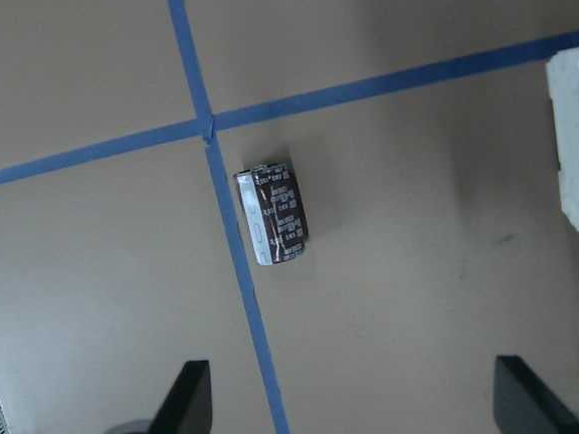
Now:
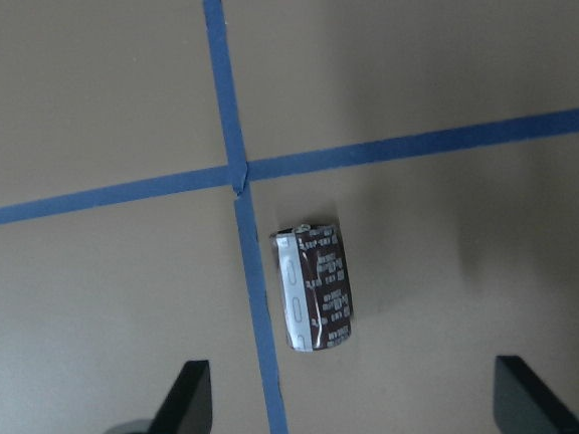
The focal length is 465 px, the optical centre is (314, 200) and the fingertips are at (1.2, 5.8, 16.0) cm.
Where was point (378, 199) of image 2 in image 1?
[321, 139]
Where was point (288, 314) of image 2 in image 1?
[252, 237]
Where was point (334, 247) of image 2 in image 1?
[285, 181]
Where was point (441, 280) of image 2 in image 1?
[377, 203]
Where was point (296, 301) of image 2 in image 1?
[256, 227]
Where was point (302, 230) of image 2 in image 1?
[258, 169]
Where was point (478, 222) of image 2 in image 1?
[403, 154]
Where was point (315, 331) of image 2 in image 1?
[273, 248]
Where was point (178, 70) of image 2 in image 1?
[146, 38]
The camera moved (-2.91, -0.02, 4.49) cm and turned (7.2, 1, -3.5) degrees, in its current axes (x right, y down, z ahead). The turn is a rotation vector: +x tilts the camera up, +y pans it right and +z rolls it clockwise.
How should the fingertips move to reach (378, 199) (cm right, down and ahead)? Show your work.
Match in image 1: (321, 139)
Lens distortion: small
Corrected for the turn = (321, 139) rotated by (-7.2, -1, 3.5) degrees = (315, 198)
Disparity in x = 315 - 378 = -63 px
Pixels from centre = 315 - 314 = 1 px
Depth = (focal length * move right - pixels from centre * move ahead) / disparity = (465 * (-2.91) - 1 * 4.49) / (-63) = (-1353.15 - 4.49) / (-63) = -1357.64 / (-63) = 21.5 cm
Right of the camera = (x - centre x) * depth / focal length = (378 - 314) * 21.5 / 465 = 3.0 cm
Down from the camera = (y - centre y) * depth / focal length = (199 - 200) * 21.5 / 465 = 0.0 cm
From the fingertips = (right, down, depth) - fingertips = (3.0, 0.0, 21.5) - (1.2, 5.8, 16.0) = (1.8, -5.8, 5.5) cm
Between the fingers? no
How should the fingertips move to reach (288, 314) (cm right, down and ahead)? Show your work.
Match in image 1: (252, 237)
Lens distortion: small
Corrected for the turn = (252, 237) rotated by (-7.2, -1, 3.5) degrees = (239, 293)
Disparity in x = 239 - 288 = -49 px
Pixels from centre = 239 - 314 = -75 px
Depth = (focal length * move right - pixels from centre * move ahead) / disparity = (465 * (-2.91) - (-75) * 4.49) / (-49) = (-1353.15 - (-336.75)) / (-49) = -1016.4 / (-49) = 20.7 cm
Right of the camera = (x - centre x) * depth / focal length = (288 - 314) * 20.7 / 465 = -1.2 cm
Down from the camera = (y - centre y) * depth / focal length = (314 - 200) * 20.7 / 465 = 5.1 cm
From the fingertips = (right, down, depth) - fingertips = (-1.2, 5.1, 20.7) - (1.2, 5.8, 16.0) = (-2.4, -0.7, 4.7) cm
Between the fingers? no
